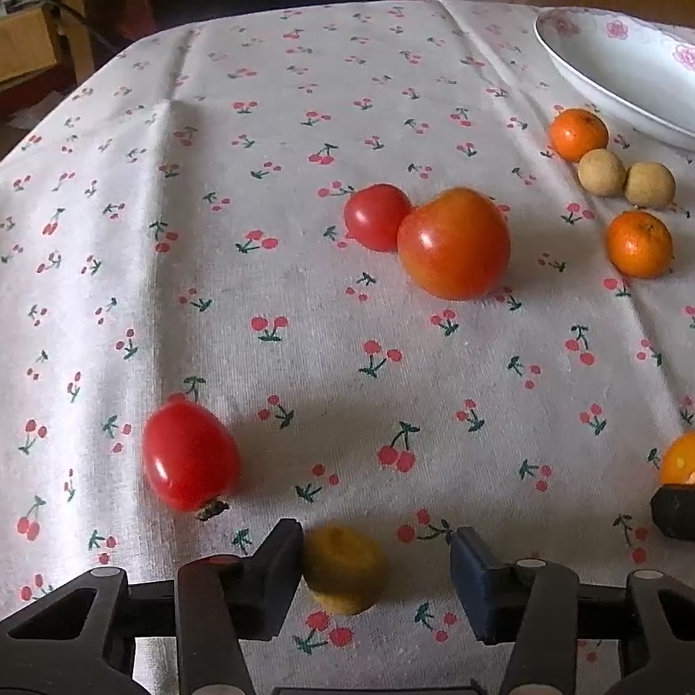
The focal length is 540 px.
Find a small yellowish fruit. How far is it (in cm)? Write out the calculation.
Pixel: (344, 570)
Edge pixels: (345, 526), (345, 616)
Apparent size = 616 - 526 = 90 px
True size ≈ 2.5 cm
Depth = focal length * true size / apparent size = 540 * 2.5 / 90 = 15.0 cm
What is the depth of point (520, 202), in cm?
23.7
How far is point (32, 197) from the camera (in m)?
0.248
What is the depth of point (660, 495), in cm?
16.3
